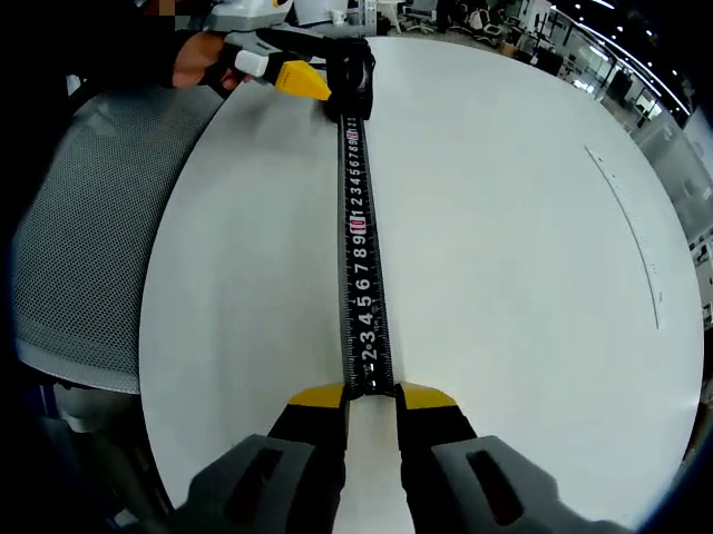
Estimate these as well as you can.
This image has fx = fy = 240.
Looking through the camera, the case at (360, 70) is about 0.161 m away.
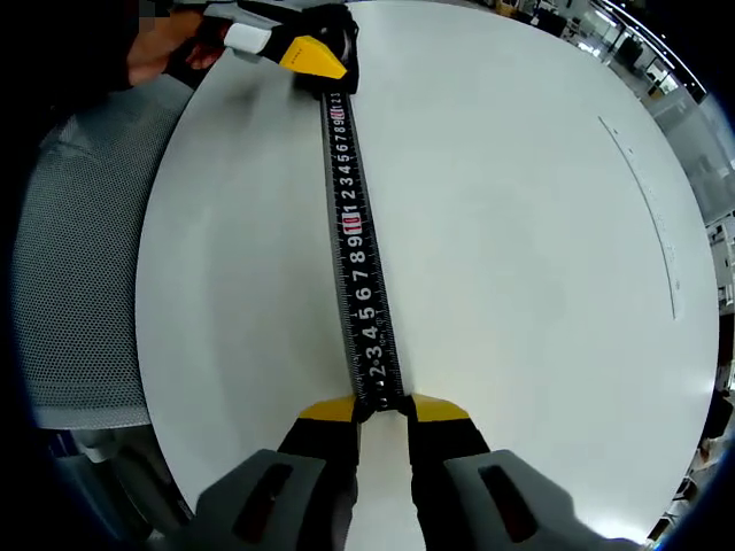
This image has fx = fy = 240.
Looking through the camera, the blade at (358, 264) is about 0.119 m away.
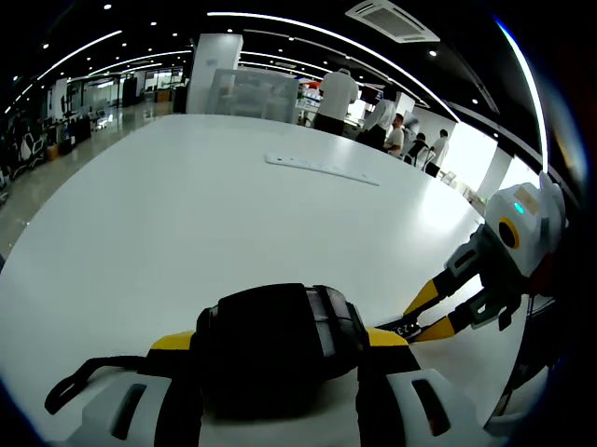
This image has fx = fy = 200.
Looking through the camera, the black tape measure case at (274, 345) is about 0.066 m away.
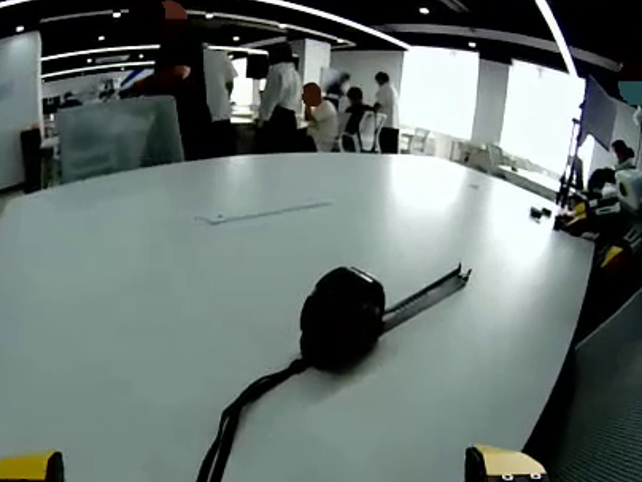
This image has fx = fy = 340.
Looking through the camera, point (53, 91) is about 4.346 m away.
